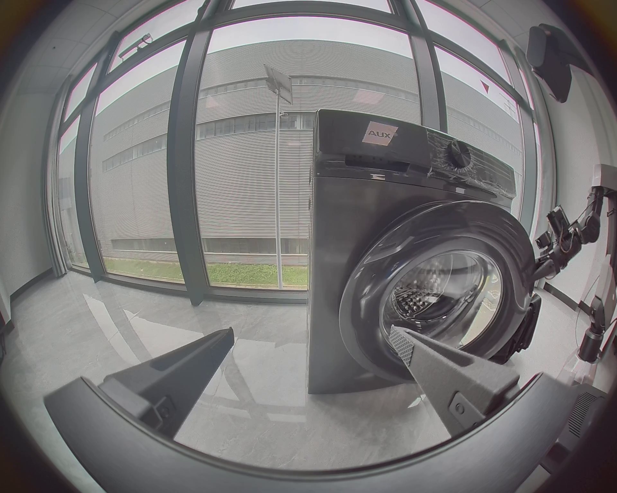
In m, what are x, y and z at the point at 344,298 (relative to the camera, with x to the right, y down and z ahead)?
(0.068, 0.100, 0.305)

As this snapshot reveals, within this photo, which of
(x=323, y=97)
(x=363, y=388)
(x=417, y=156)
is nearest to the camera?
(x=417, y=156)

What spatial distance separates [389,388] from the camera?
0.486 m

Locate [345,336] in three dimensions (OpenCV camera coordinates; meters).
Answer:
(0.083, 0.201, 0.339)

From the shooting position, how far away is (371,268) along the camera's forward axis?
0.287 meters

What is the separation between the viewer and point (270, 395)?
1.584 feet

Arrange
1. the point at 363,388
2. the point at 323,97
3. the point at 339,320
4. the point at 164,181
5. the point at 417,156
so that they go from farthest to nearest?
the point at 164,181 > the point at 323,97 > the point at 363,388 > the point at 339,320 > the point at 417,156

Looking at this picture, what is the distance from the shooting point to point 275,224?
0.954 m

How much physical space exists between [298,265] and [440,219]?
848 millimetres

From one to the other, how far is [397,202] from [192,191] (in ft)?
3.512

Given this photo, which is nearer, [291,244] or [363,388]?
[363,388]

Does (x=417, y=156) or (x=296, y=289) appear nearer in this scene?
(x=417, y=156)

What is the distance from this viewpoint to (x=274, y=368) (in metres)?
0.601

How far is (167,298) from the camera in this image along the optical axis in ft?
3.205

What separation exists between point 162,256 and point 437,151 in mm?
1576

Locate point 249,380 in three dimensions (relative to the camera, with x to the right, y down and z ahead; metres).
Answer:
(-0.236, 0.539, 0.534)

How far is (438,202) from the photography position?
276mm

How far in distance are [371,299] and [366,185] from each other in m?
0.217

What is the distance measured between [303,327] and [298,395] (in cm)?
37.2

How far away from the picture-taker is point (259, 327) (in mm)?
831

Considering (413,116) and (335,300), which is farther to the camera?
(413,116)

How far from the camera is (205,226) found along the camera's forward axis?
95.0 centimetres

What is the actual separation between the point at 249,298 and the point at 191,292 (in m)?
0.390
